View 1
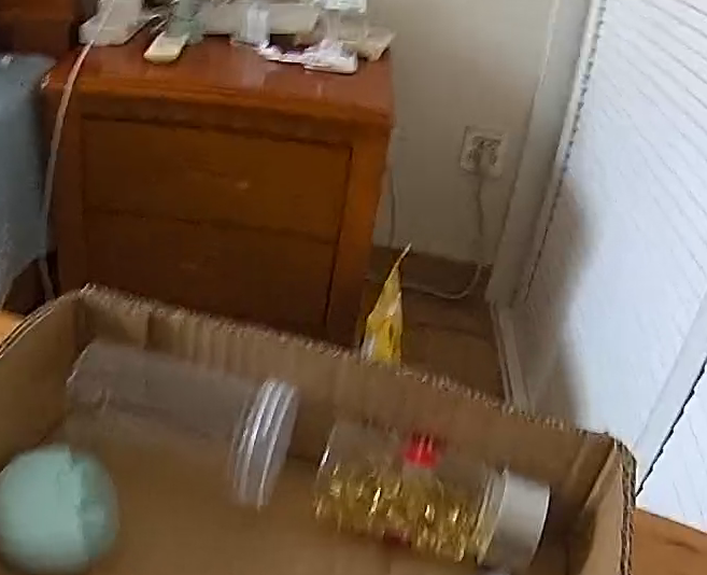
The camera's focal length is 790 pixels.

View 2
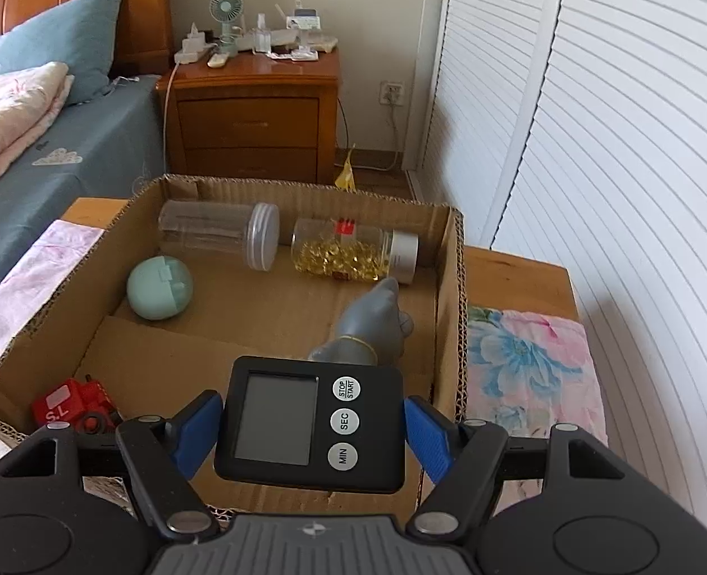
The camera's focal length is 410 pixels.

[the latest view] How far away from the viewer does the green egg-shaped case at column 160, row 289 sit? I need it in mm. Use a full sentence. From the lens, the green egg-shaped case at column 160, row 289 is about 277mm away.
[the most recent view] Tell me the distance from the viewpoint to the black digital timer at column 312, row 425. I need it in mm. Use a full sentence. From the lens, the black digital timer at column 312, row 425 is about 113mm away.
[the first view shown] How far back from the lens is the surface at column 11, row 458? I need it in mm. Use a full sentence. The camera sees the surface at column 11, row 458 at a depth of 310mm.
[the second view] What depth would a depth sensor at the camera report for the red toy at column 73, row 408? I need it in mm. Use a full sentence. The distance from the camera to the red toy at column 73, row 408 is 198mm.
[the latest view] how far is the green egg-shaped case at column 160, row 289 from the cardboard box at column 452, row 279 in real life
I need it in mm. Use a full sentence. From the cardboard box at column 452, row 279 to the green egg-shaped case at column 160, row 289 it is 202mm.
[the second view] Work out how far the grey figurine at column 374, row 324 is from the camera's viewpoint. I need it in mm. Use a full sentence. The camera sees the grey figurine at column 374, row 324 at a depth of 236mm.
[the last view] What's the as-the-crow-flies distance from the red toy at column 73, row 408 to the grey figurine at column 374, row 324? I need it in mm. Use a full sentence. The red toy at column 73, row 408 and the grey figurine at column 374, row 324 sit about 185mm from each other.
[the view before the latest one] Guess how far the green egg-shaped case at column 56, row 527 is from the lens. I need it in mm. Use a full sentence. Seen from the camera, the green egg-shaped case at column 56, row 527 lies at a depth of 271mm.
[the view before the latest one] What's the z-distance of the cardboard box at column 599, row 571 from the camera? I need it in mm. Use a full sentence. Judging by eye, the cardboard box at column 599, row 571 is 276mm from the camera.
